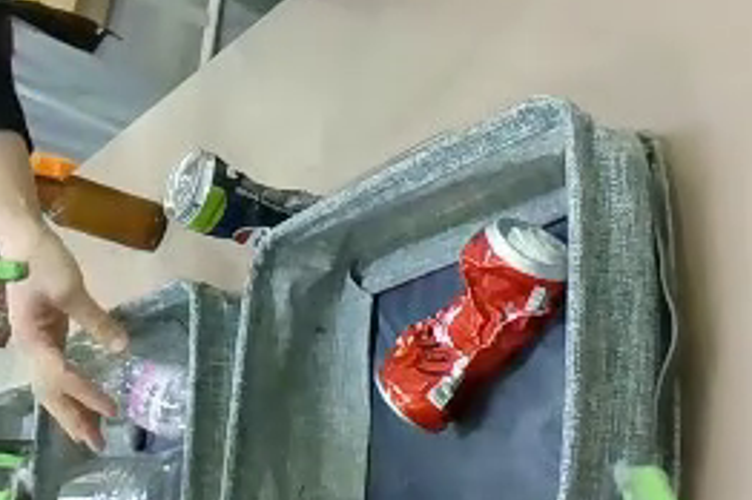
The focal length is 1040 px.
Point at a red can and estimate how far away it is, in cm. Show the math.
Position in the image: (463, 329)
Endpoints: (407, 417), (546, 230)
Span in pixels = √((546 - 407)² + (417 - 230)²) = 233 px
True span ≈ 12.7 cm
Distance = focal length × true span / span in pixels = 1040 × 12.7 / 233 = 56.7 cm
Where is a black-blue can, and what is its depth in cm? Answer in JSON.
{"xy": [213, 193], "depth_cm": 68.8}
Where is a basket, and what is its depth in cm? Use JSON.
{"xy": [463, 139], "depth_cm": 53.0}
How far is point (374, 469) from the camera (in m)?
0.633
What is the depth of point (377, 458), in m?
0.636
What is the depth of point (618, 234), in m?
0.454
